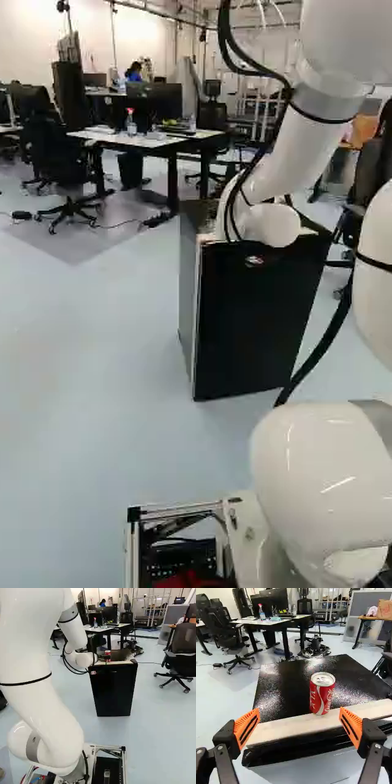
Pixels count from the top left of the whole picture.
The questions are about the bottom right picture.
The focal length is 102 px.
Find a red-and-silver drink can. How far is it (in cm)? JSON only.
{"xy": [322, 694], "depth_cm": 22.7}
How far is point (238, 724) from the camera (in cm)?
13.1
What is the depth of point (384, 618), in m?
2.060
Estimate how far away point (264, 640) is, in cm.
360.0
